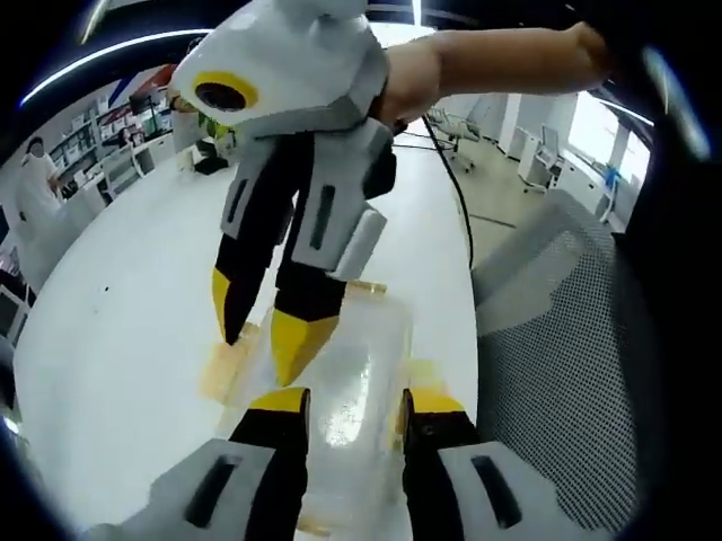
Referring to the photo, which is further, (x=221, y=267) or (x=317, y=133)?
(x=221, y=267)

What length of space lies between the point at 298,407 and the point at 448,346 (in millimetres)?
186

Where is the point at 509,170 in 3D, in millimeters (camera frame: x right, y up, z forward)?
(2461, 1752, 2996)

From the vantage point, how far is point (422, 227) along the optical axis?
36.2cm

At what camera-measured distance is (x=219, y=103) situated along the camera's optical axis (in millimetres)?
62

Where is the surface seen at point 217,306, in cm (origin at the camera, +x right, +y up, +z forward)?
(-8.8, -1.7, 13.1)

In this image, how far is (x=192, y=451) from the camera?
0.14 meters

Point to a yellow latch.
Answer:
(225, 367)

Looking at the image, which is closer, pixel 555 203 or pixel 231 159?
pixel 555 203

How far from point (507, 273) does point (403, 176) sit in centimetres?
33.9

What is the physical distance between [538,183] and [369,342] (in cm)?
382.9

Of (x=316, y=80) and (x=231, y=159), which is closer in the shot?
(x=316, y=80)

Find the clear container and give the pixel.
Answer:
(344,383)

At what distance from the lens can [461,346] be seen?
226 millimetres

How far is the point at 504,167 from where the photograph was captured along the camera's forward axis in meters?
3.06

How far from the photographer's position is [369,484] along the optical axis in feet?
0.45

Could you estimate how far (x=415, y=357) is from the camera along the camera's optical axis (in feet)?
0.71

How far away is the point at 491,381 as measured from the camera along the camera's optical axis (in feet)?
0.74

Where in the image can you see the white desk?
[124, 339]

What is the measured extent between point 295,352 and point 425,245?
276 mm
